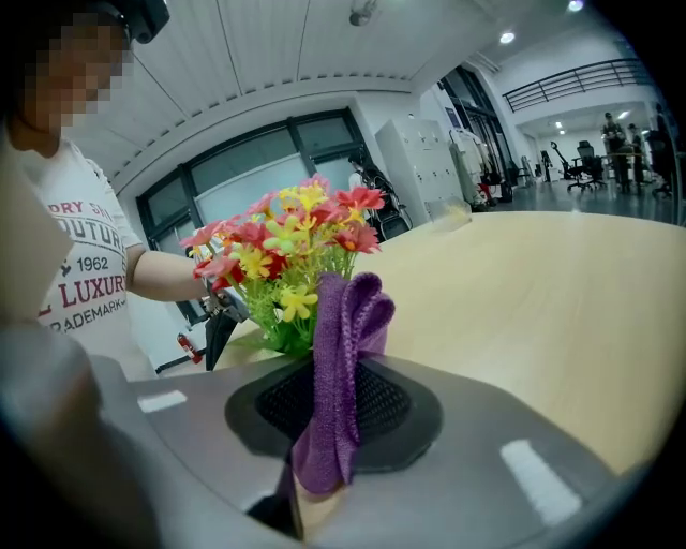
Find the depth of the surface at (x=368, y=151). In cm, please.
about 218.5 centimetres

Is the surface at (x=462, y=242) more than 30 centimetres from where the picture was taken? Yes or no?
yes

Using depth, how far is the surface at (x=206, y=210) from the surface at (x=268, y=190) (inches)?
about 38.6 inches

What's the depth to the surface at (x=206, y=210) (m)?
about 1.890 metres

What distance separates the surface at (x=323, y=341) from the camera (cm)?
about 7.6 centimetres

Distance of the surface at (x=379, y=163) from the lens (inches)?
about 82.6 inches

